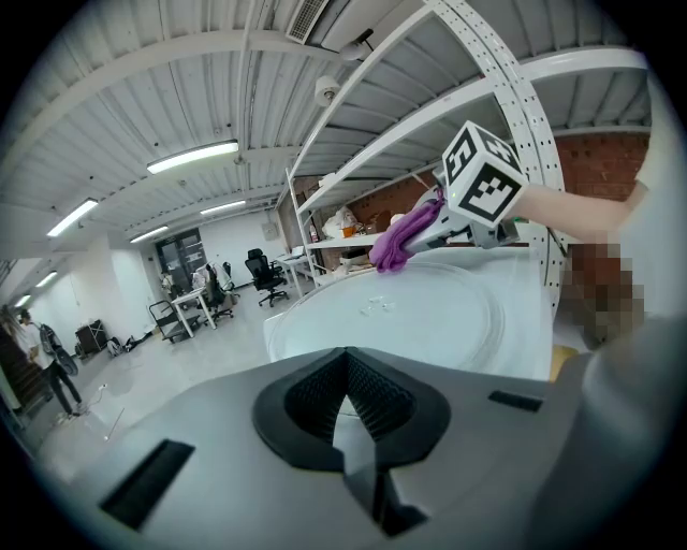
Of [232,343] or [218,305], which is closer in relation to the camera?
[232,343]

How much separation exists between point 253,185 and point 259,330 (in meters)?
3.710

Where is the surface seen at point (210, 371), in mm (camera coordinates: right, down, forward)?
(-1610, 1221, 1437)

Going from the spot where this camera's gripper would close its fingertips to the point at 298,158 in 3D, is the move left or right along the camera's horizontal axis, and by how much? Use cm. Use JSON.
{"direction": "left", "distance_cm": 43.2}

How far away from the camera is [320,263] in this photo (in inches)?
105.59

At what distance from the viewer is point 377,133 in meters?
1.139

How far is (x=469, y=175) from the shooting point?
4.46 inches

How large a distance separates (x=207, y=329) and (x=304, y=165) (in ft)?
10.871

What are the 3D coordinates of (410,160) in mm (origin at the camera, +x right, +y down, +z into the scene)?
(421, -699, 873)

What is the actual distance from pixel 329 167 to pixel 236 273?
4.768 meters

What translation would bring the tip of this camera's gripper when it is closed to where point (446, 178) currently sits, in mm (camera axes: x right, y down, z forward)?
(112, -161, 47)

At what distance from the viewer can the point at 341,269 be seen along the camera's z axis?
5.497 ft

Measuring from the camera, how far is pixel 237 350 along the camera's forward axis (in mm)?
1805

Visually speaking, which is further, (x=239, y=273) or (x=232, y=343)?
(x=239, y=273)

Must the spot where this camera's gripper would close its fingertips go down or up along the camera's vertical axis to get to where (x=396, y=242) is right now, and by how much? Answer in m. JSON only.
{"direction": "up", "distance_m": 0.099}

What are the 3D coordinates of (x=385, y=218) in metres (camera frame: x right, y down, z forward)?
(0.248, -0.309, 0.926)

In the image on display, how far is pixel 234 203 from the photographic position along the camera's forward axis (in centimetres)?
361.5

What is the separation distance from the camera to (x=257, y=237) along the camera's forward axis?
4.951 meters

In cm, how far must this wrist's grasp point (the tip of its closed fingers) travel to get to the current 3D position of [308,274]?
403.3

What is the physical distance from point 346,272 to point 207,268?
284.9 centimetres

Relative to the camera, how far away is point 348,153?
143.1cm

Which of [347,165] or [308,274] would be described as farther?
[308,274]

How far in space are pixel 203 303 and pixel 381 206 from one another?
3.257 meters

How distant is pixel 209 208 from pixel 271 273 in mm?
2442

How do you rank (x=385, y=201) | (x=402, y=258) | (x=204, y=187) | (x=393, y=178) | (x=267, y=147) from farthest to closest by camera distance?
(x=204, y=187), (x=267, y=147), (x=385, y=201), (x=393, y=178), (x=402, y=258)

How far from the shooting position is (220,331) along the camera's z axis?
2379 mm

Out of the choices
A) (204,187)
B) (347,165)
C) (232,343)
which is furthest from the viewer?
(204,187)
